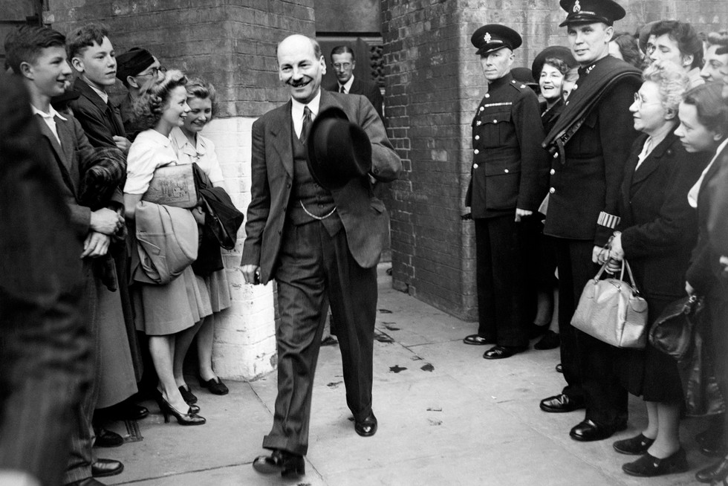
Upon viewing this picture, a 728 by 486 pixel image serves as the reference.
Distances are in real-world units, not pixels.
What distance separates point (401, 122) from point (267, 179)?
3488 mm

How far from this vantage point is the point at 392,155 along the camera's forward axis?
3.96 m

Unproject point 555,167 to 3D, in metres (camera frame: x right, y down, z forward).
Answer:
(1.11, -0.44, 4.60)

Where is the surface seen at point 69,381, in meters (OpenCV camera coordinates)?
(-0.46, 0.22, 1.23)

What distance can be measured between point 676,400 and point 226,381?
282cm

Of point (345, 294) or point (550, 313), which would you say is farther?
point (550, 313)

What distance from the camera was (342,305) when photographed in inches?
162

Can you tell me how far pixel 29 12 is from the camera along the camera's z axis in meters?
5.72

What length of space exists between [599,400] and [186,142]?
282 centimetres

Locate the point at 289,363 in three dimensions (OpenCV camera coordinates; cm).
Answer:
(-37, 59, 389)

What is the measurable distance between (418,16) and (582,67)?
2728 millimetres

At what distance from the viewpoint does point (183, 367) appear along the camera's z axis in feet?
17.2

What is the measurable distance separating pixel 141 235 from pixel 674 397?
2901 millimetres

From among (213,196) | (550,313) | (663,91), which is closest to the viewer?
(663,91)

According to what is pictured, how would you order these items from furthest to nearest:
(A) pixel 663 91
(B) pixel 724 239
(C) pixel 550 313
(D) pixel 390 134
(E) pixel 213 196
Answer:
(D) pixel 390 134 → (C) pixel 550 313 → (E) pixel 213 196 → (A) pixel 663 91 → (B) pixel 724 239

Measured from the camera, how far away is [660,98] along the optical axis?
3771 millimetres

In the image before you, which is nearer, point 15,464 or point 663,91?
point 15,464

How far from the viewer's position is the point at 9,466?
113 cm

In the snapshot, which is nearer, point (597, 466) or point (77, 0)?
point (597, 466)

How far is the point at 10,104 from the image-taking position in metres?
1.24

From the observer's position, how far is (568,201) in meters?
4.46

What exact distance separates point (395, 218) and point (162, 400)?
3696mm

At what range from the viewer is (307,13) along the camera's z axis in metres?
5.62
